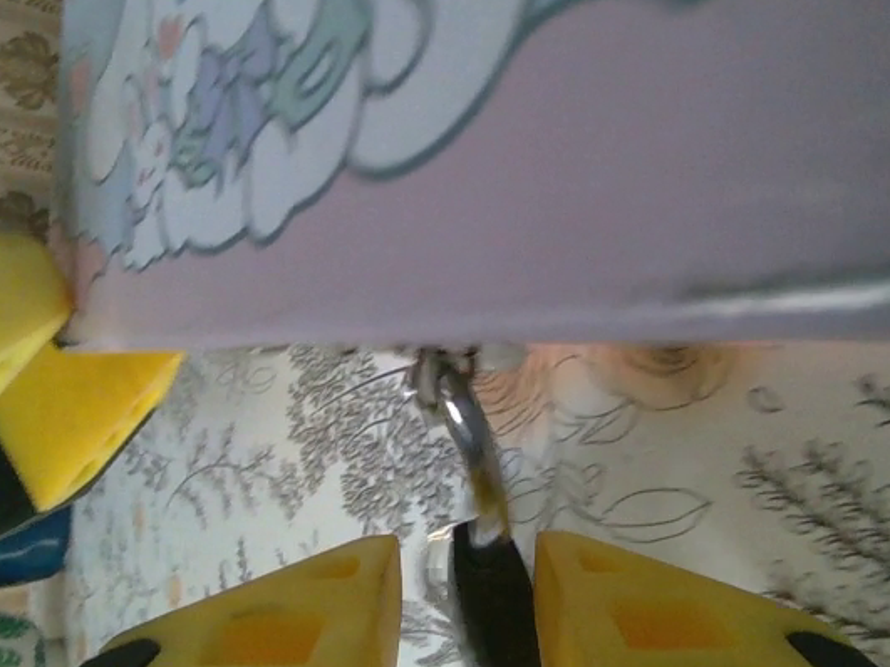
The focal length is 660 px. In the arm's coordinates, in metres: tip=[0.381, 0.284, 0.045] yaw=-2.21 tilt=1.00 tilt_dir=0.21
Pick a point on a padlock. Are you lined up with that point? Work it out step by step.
Padlock: at (496, 624)
Where the gripper would land, going straight down: (608, 532)
Offset right in the image ≈ -0.014 m
Offset up in the image ≈ -0.016 m
Image right, in the arm's axes = (cos(yaw), sin(yaw)) = (cos(-2.21), sin(-2.21)) = (-0.597, -0.803)
Image up, in the arm's axes = (-sin(yaw), cos(yaw)) = (0.803, -0.597)
Move = offset right × image right + offset up × image up = -0.014 × (-0.597, -0.803) + (-0.016) × (0.803, -0.597) = (-0.004, 0.021) m
Target = tip + move = (0.381, 0.284) + (-0.004, 0.021) = (0.377, 0.305) m
Length of the move = √((-0.004)² + 0.021²) = 0.021 m
Lined up (within 0.02 m)? 0.021 ≥ 0.02, so no
